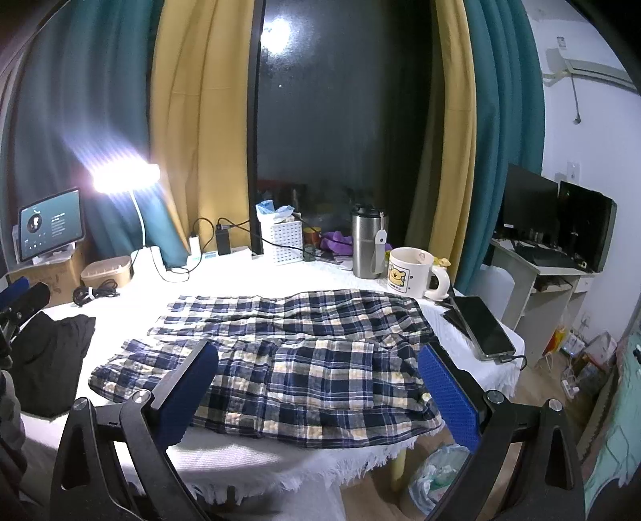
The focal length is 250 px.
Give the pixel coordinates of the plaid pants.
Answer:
(281, 361)

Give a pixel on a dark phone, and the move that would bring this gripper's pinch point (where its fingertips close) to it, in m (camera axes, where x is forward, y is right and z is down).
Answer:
(481, 325), offset (0.235, 0.291, 0.053)

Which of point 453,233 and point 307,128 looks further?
point 453,233

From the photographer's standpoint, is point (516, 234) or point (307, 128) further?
point (516, 234)

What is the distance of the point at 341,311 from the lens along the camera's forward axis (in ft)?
1.436

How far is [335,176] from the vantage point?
2.402 feet

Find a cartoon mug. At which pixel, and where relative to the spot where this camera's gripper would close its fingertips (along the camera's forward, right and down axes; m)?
(413, 273), offset (0.337, 0.189, -0.040)

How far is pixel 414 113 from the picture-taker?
2.271ft

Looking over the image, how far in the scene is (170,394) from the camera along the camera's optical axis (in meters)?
0.066

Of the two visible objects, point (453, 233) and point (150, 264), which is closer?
point (150, 264)

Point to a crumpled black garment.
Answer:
(52,353)

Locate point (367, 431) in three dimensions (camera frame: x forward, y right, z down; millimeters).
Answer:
(219, 52, 165)

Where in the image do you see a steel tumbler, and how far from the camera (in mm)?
(367, 245), 536 mm

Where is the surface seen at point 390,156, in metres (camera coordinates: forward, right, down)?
(0.751, 0.247, -0.404)

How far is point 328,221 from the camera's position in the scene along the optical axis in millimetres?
788

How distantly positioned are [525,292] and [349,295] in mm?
894

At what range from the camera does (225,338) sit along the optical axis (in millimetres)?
382

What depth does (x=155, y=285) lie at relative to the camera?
21.36 inches

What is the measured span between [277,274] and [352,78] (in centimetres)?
64.5

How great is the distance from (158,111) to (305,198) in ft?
1.628

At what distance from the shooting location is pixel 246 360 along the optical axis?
0.962 ft

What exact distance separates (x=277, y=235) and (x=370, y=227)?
0.241m
